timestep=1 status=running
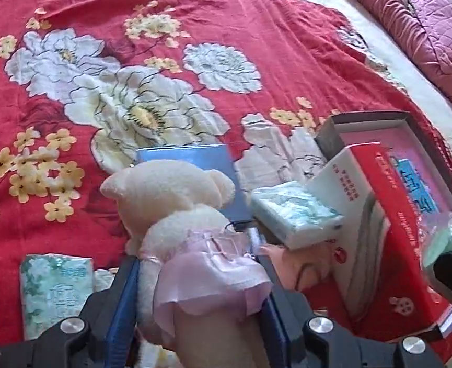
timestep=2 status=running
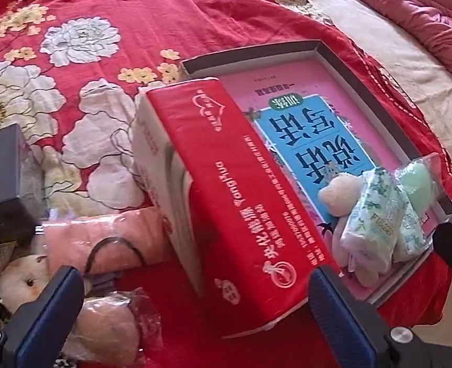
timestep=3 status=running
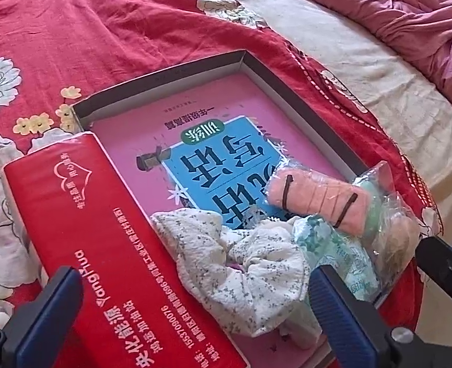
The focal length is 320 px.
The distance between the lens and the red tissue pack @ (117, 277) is 6.1 inches.
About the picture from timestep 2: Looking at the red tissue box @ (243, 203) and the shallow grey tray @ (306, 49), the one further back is the shallow grey tray.
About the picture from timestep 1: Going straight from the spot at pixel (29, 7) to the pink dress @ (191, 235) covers 18.2 inches.
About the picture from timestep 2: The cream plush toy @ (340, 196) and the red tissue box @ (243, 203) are 4.8 inches apart.
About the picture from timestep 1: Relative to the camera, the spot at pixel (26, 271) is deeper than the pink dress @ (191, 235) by 3.1 inches.
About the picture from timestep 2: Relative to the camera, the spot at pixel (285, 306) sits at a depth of 6.7 inches.
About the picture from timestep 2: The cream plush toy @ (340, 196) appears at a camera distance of 10.8 inches.
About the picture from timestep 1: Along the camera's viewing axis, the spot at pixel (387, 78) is 23.5 inches out.
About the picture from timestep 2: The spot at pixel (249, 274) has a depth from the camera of 6.9 inches.
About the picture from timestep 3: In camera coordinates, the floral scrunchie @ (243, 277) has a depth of 6.9 inches.
